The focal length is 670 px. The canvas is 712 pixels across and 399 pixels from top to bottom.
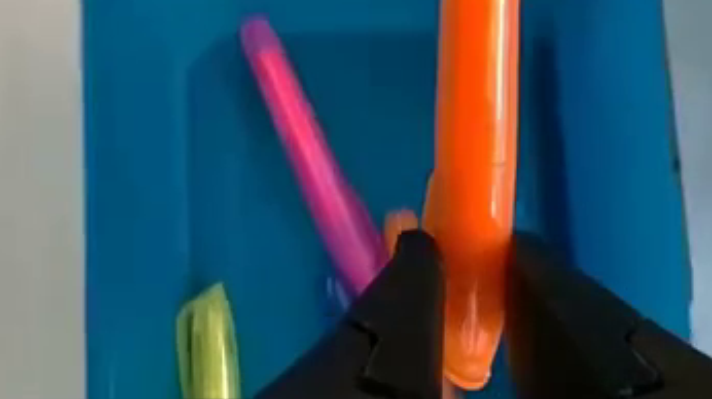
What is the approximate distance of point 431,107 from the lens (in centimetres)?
20.5

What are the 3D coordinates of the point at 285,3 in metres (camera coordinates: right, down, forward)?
(-0.020, -0.056, 0.187)

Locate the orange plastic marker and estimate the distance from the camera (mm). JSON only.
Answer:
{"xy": [476, 42], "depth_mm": 94}

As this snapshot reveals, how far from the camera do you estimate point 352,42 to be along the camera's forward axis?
0.671 feet

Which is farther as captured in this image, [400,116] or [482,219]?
[400,116]

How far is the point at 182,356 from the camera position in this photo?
192 mm

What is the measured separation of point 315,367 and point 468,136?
0.04 metres

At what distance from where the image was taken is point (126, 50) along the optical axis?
158 millimetres

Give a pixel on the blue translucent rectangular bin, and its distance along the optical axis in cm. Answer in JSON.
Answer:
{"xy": [155, 144], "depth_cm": 18.2}

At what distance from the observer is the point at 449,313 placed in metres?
0.10

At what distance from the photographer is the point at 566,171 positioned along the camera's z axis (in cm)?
19.3

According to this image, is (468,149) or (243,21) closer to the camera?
(468,149)

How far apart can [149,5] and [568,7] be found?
0.11 m

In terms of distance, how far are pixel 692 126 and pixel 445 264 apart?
1156mm

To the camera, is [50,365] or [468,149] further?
[50,365]

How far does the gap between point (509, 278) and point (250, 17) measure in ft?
0.43

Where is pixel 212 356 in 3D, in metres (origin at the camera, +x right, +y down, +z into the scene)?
(-0.038, 0.043, 0.191)

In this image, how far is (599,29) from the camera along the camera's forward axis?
168 mm

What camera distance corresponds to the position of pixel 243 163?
0.659 ft
